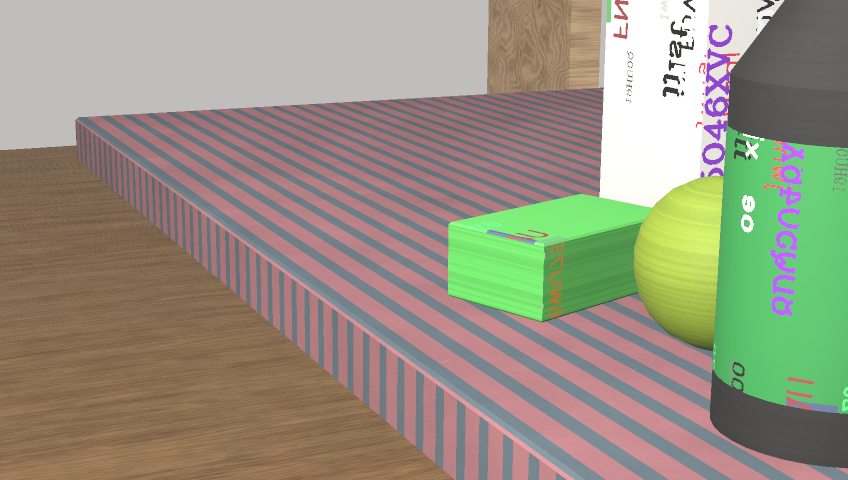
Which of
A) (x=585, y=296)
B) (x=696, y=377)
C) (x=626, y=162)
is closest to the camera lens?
(x=696, y=377)

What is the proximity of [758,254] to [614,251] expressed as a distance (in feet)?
0.471

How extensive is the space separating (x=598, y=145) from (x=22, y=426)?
5.300 ft

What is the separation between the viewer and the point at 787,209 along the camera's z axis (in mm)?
355

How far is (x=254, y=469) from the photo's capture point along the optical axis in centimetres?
206.5

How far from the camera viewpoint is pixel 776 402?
1.204ft

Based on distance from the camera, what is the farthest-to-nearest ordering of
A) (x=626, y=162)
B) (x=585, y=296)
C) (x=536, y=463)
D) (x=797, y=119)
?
1. (x=626, y=162)
2. (x=585, y=296)
3. (x=536, y=463)
4. (x=797, y=119)

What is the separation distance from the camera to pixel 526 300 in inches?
19.21

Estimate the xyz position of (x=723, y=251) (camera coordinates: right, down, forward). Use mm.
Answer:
(81, 3, 380)

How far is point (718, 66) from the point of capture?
527mm

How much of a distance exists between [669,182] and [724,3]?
0.074 m

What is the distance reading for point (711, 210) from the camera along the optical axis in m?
0.433

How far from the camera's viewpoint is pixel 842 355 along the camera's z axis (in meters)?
0.357

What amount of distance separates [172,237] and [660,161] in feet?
0.895

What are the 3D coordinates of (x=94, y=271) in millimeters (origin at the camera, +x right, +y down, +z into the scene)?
(-737, 70, 3135)

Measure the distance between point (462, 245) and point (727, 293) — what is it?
146mm

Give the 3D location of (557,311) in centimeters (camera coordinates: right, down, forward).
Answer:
(4.7, 2.5, 48.9)

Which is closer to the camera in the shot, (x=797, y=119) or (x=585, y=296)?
(x=797, y=119)

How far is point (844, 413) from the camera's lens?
0.360 m

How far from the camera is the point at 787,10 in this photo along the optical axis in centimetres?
36.2

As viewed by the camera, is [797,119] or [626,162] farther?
[626,162]

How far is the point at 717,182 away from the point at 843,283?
0.321ft
